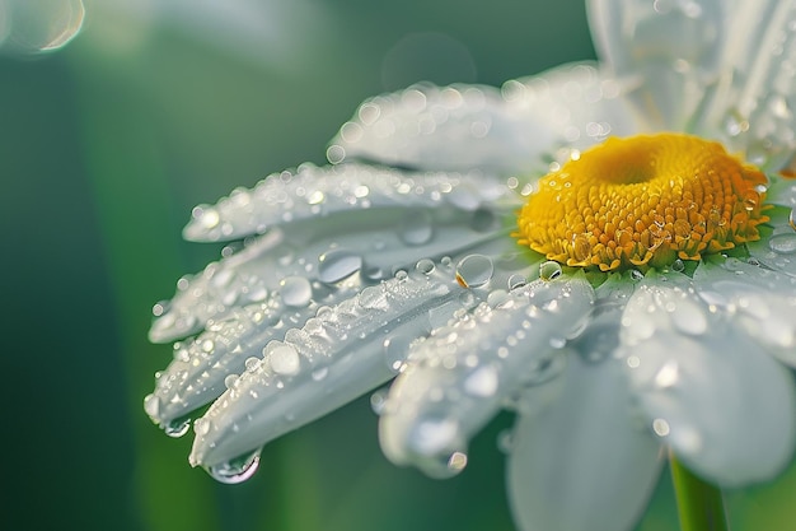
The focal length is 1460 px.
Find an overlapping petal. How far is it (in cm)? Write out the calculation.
Pixel: (336, 243)
Edge pixels: (160, 307), (516, 185)
Size in pixels = √((516 − 160)² + (307 − 185)²) = 376 px
True size ≈ 2.4 cm
Depth = focal length × true size ÷ size in pixels = 1460 × 2.4 ÷ 376 = 9.3 cm
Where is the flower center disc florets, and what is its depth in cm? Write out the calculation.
Pixel: (645, 203)
Edge pixels: (518, 220), (764, 187)
Size in pixels = √((764 − 518)² + (220 − 187)²) = 248 px
True size ≈ 1.5 cm
Depth = focal length × true size ÷ size in pixels = 1460 × 1.5 ÷ 248 = 8.8 cm
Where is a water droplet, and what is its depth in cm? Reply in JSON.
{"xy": [235, 469], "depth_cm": 7.5}
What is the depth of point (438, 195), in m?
0.097
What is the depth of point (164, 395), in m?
0.081
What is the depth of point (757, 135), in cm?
9.4
